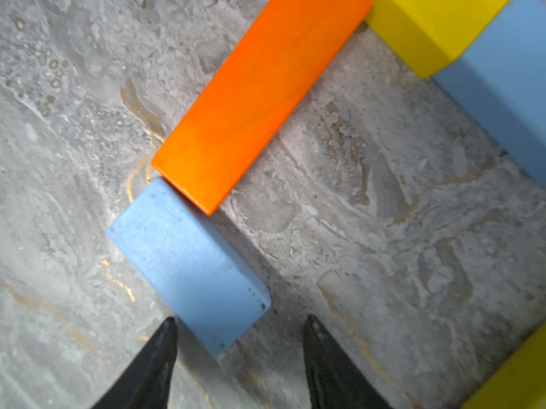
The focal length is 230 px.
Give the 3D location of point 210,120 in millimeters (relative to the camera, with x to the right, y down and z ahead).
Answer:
(-22, -27, 77)

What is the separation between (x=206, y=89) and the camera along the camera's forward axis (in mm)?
77

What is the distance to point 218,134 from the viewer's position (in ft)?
0.256

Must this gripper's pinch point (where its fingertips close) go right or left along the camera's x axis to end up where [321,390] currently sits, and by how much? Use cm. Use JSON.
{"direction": "right", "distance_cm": 2.9}

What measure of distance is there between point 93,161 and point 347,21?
0.355 ft

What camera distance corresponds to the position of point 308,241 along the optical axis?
3.87 inches

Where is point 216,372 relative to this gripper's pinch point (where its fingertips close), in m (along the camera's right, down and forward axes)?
(-0.012, 0.018, 0.003)

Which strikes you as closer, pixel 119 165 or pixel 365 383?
pixel 365 383

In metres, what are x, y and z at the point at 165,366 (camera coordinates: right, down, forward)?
(-0.039, 0.054, 0.078)

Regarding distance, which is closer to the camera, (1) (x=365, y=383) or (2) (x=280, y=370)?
(1) (x=365, y=383)

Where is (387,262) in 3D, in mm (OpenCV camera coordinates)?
(46, 22, 102)

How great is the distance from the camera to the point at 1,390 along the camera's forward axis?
0.292 feet

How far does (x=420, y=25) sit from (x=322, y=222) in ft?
0.232

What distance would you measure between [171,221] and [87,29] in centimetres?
8.2

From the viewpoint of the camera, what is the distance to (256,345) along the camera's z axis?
0.099m

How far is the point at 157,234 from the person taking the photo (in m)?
0.077

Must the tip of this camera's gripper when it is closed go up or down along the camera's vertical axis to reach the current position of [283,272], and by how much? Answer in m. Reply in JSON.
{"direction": "up", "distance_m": 0.023}

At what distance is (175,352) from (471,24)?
0.153 m

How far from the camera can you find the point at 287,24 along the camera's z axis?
7.9cm

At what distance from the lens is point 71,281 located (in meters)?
0.089

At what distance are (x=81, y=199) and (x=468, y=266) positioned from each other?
0.535 feet

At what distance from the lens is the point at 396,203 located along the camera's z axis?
101 mm

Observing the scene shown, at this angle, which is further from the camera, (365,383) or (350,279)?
(350,279)

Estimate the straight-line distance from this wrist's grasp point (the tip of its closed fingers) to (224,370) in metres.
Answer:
0.020

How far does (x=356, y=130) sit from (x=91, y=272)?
0.124m
